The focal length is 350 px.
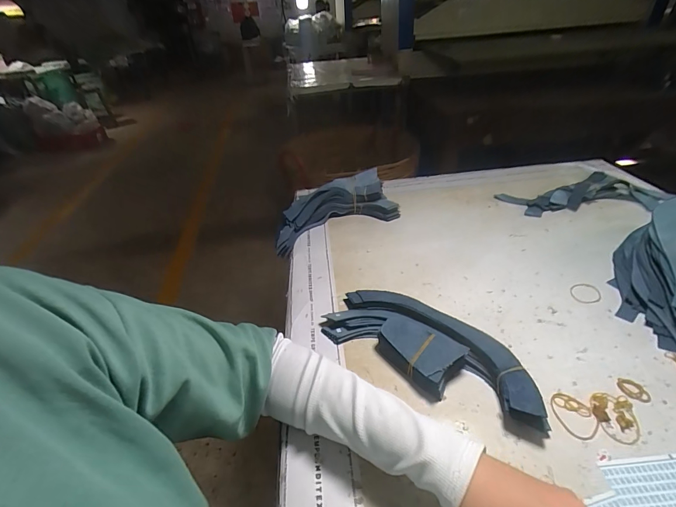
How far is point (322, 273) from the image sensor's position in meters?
0.548

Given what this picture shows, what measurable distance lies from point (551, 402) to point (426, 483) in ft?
0.613

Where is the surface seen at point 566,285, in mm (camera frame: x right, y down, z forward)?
(326, 45, 494)

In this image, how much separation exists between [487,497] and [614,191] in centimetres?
70.0

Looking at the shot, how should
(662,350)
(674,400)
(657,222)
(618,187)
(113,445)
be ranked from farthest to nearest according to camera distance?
(618,187)
(657,222)
(662,350)
(674,400)
(113,445)

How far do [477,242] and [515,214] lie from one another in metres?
0.136

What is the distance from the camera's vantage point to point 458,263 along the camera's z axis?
544 millimetres

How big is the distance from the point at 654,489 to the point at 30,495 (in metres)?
0.431

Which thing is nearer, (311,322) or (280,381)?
(280,381)

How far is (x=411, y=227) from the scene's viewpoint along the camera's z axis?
2.134ft

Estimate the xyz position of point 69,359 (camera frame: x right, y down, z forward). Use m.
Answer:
(-0.145, 0.057, 0.187)

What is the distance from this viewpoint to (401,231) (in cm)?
63.6

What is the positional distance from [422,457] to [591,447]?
18.8 centimetres

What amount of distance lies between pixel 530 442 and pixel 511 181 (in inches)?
23.18

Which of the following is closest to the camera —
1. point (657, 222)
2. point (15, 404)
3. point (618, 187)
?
point (15, 404)

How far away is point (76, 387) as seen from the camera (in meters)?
0.182

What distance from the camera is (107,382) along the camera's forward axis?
0.665ft

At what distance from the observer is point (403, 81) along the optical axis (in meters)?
2.038

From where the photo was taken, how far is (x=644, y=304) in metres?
0.438

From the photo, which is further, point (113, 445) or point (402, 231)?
point (402, 231)

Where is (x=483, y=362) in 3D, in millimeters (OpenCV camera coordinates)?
(160, 120, 382)

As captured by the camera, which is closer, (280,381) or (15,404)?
(15,404)

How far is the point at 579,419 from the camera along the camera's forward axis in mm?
340
